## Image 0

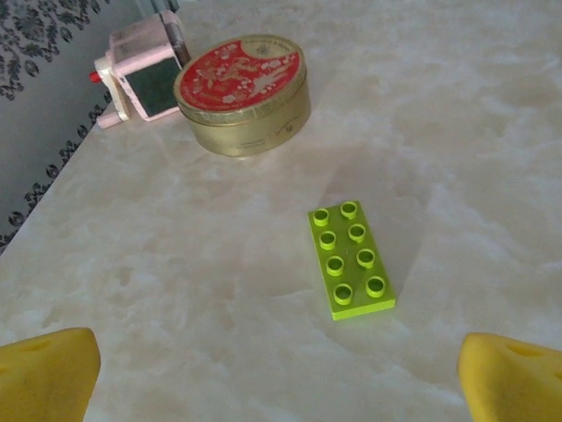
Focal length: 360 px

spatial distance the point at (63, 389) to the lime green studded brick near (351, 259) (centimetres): 14.0
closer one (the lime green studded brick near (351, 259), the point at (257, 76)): lime green studded brick near (351, 259)
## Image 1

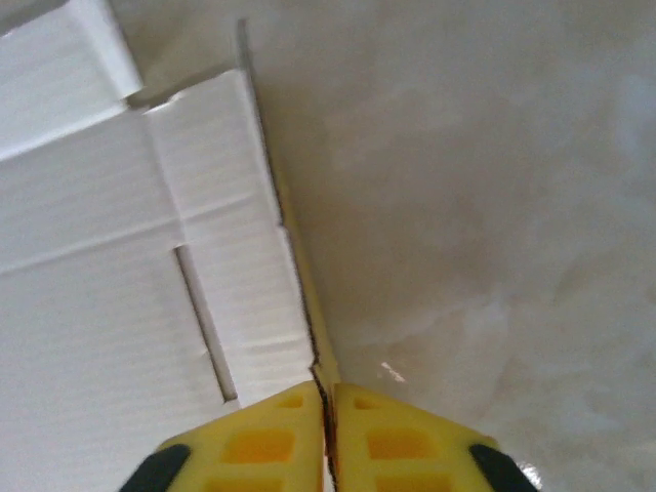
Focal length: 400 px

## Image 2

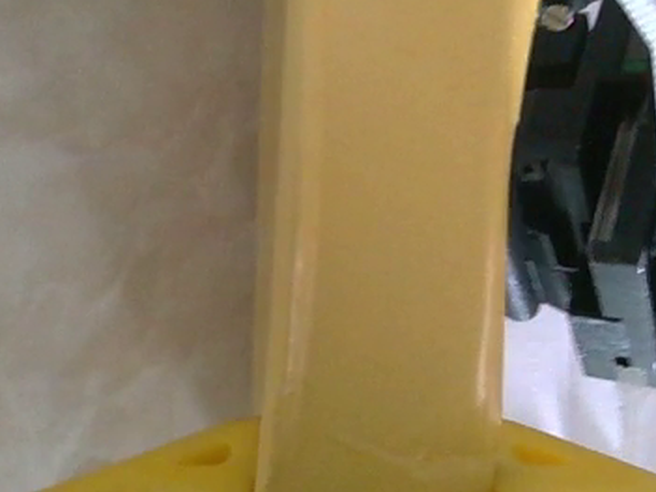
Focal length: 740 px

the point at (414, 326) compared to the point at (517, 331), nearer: point at (414, 326)
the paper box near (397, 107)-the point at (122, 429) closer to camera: paper box near (397, 107)
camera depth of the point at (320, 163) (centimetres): 6.7
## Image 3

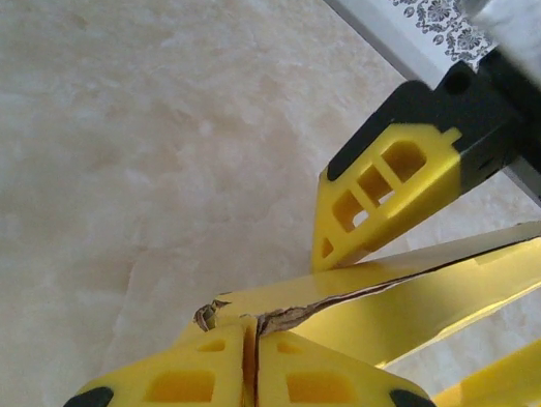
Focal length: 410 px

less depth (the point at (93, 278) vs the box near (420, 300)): box near (420, 300)
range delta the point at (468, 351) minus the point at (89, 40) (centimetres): 4.9
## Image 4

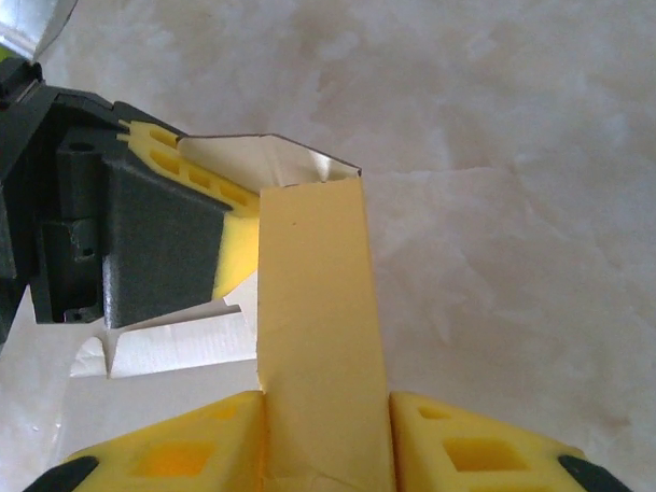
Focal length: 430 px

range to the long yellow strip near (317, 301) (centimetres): 9.6
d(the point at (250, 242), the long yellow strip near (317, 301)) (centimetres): 4.9
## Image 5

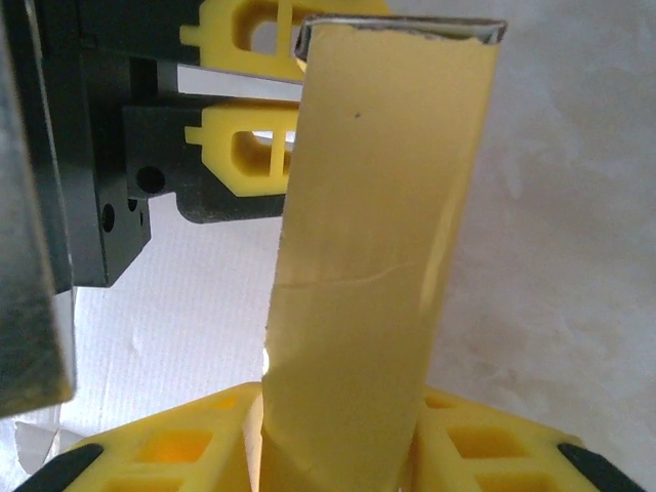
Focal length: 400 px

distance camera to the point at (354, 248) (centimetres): 6.4
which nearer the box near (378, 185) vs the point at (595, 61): box near (378, 185)
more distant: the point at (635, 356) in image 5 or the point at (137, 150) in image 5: point at (635, 356) in image 5
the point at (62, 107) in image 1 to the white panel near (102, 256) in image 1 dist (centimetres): 4.6
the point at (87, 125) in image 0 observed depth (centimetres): 39.8
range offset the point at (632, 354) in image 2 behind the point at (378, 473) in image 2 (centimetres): 9.3
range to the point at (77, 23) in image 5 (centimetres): 7.5
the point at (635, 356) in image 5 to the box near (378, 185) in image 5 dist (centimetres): 16.7
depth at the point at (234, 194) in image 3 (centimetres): 30.4
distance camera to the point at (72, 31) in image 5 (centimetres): 7.5
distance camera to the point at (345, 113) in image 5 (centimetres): 6.1
